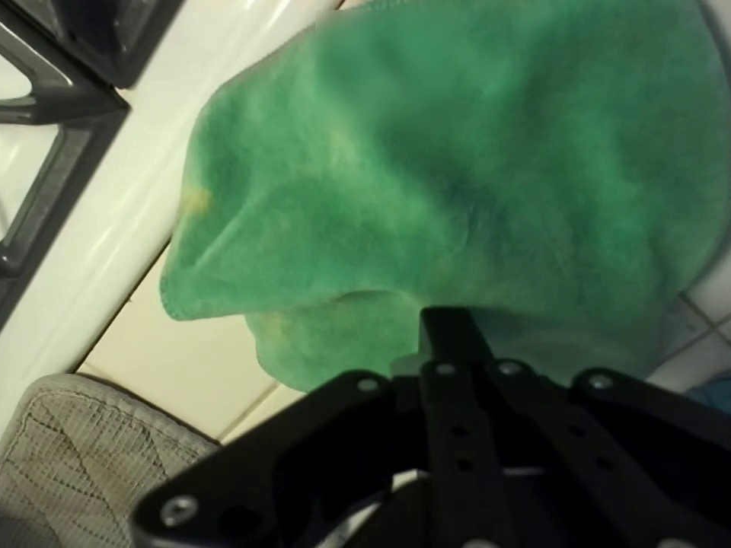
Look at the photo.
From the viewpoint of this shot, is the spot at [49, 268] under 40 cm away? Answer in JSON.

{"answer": true}

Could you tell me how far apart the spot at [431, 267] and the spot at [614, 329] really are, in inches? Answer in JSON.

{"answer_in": 2.5}

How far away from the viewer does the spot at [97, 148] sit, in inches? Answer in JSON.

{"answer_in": 9.4}

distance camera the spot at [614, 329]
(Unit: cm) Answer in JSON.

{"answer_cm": 17.6}

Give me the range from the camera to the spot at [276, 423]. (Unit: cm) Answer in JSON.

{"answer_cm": 10.6}

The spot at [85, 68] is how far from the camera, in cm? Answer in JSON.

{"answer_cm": 22.1}

